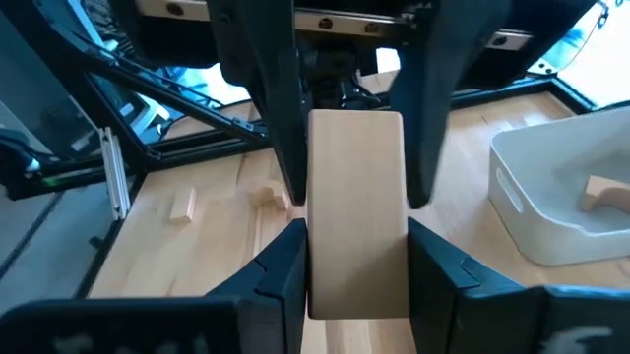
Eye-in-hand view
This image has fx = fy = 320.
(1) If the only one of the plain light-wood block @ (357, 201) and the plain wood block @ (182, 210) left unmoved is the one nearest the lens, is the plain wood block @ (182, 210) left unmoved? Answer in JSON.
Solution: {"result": "no"}
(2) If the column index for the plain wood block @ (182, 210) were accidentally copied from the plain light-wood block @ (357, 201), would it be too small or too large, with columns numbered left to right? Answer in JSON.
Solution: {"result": "too large"}
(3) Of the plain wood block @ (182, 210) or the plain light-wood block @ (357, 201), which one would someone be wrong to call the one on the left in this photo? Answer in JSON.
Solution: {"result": "the plain light-wood block"}
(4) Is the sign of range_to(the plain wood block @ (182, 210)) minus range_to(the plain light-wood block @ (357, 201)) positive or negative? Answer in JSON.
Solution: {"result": "positive"}
